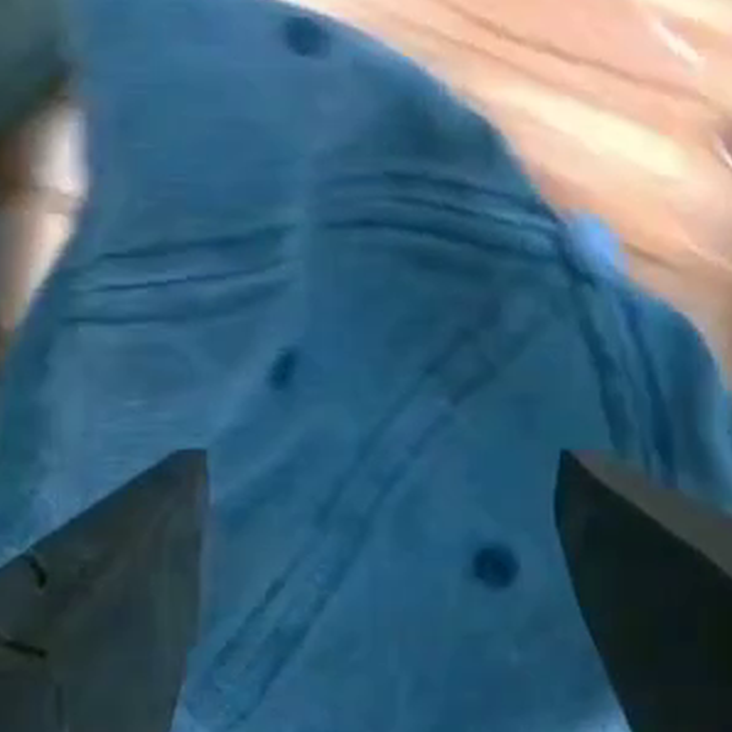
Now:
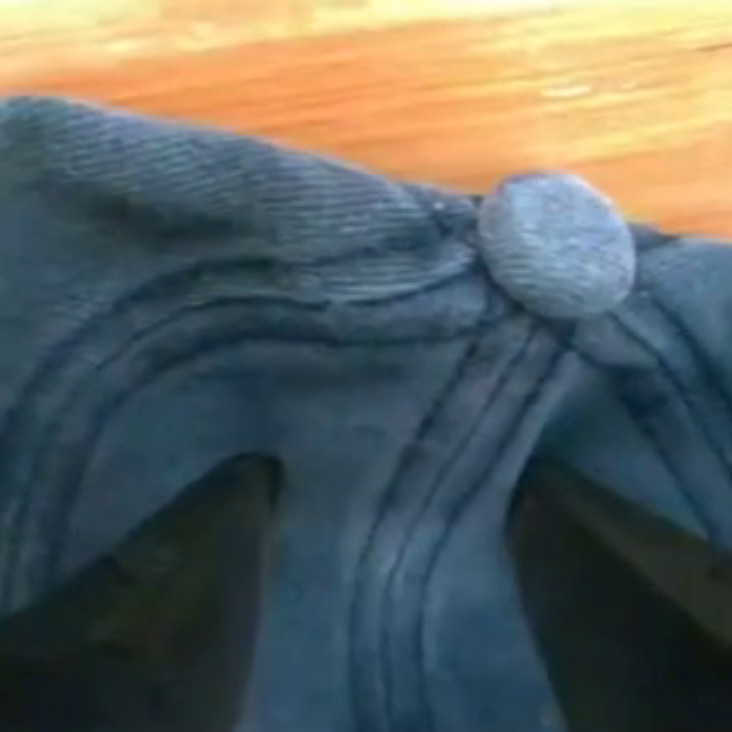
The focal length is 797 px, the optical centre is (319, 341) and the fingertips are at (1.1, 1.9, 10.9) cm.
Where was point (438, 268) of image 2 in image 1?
[536, 220]
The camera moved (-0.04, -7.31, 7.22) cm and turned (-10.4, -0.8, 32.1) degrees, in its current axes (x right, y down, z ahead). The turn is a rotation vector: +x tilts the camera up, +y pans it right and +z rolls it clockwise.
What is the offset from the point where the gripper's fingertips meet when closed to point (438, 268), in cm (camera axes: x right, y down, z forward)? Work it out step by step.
Same point in image 1: (536, 220)
Lens distortion: small
Corrected for the turn = (536, 220) rotated by (10.4, 0.8, -32.1) degrees = (416, -36)
Disparity in y = -36 - 268 = -304 px
Pixels from centre = -36 - 341 = -377 px
Depth = (focal length * move down - pixels from centre * move ahead) / disparity = (797 * (-7.31) - (-377) * 7.22) / (-304) = (-5826.07 - (-2721.94)) / (-304) = -3104.13 / (-304) = 10.2 cm
Right of the camera = (x - centre x) * depth / focal length = (438 - 319) * 10.2 / 797 = 1.5 cm
Down from the camera = (y - centre y) * depth / focal length = (268 - 341) * 10.2 / 797 = -0.9 cm
Offset = (right, down, depth) - fingertips = (1.5, -0.9, 10.2) - (1.1, 1.9, 10.9) = (0.4, -2.8, -0.7) cm
Between the fingers? no
